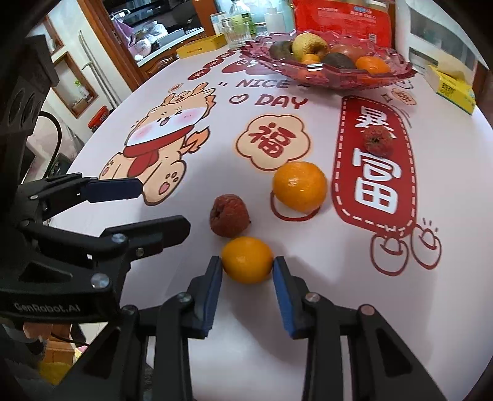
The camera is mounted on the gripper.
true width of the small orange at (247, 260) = 3.3cm
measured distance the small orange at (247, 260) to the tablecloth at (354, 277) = 8.0cm
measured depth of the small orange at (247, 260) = 11.0cm
